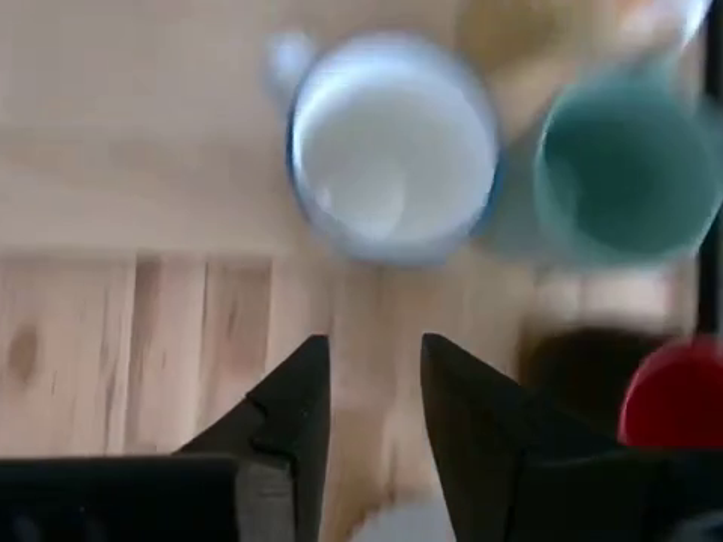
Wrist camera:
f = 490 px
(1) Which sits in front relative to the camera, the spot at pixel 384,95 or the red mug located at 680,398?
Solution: The spot at pixel 384,95, by the look of it.
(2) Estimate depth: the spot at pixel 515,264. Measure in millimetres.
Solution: It's roughly 362 mm from the lens.
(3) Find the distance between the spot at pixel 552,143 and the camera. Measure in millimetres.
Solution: 288 mm, roughly.
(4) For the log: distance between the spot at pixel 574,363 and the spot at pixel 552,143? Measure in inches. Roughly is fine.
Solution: Estimated: 5 in.
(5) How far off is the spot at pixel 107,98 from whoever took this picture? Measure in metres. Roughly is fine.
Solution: The spot at pixel 107,98 sits about 0.27 m away.
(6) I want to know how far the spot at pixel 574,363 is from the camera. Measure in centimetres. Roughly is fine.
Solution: Close to 30 cm.
